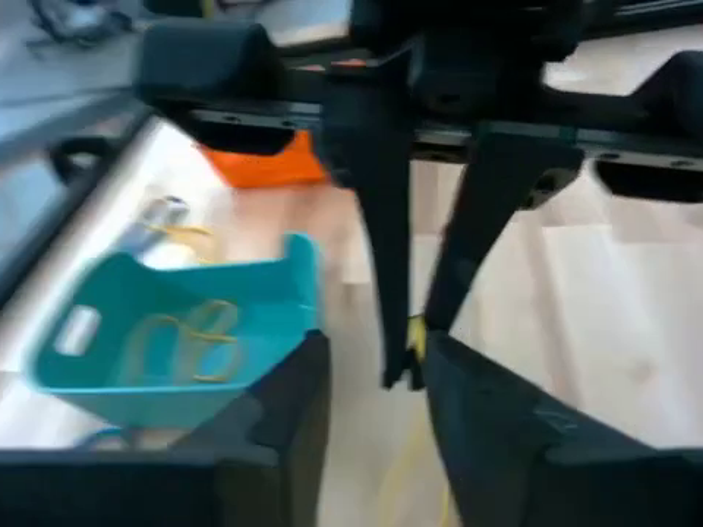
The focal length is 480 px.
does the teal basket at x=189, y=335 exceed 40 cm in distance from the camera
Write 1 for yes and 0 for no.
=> 0
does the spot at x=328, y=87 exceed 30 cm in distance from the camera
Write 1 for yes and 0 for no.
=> 0
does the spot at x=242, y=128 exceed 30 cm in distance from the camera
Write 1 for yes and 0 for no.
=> 0
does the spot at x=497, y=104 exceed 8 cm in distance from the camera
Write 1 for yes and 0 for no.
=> 1
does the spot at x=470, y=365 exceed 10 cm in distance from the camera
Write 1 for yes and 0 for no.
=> 0
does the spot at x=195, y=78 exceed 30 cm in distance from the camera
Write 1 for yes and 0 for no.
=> 0
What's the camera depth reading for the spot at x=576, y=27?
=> 12.2 cm
